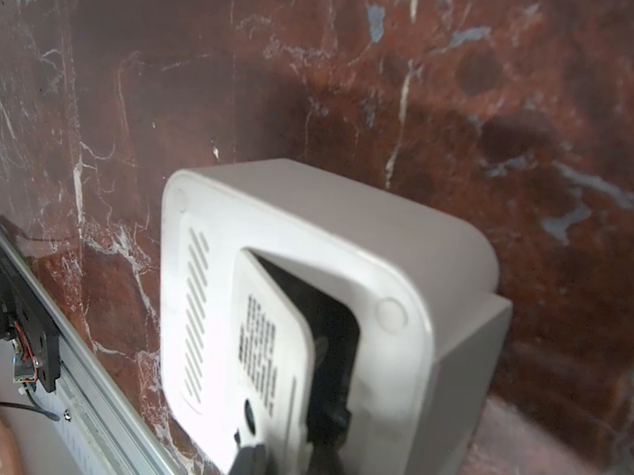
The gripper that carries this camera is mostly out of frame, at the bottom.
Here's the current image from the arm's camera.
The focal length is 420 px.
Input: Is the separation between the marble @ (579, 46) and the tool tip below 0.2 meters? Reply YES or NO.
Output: YES
